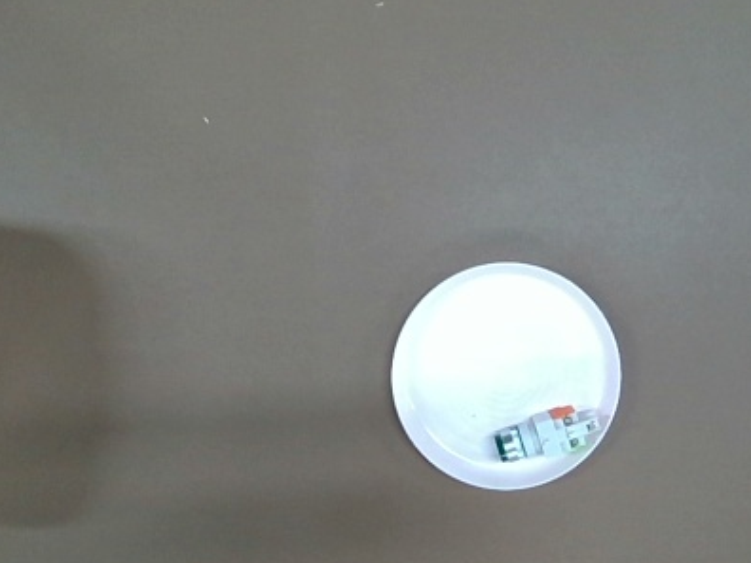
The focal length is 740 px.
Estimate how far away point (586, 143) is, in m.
0.583
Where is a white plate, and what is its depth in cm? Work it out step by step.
Location: (482, 344)
Edge pixels: (425, 457), (587, 295)
Apparent size = sqrt((587 - 425)**2 + (457 - 295)**2) = 229 px
Physical size ~ 18.6 cm
Distance = focal length * physical size / apparent size = 740 * 18.6 / 229 = 60.1 cm
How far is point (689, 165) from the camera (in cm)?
58.2
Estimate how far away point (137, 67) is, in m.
0.585
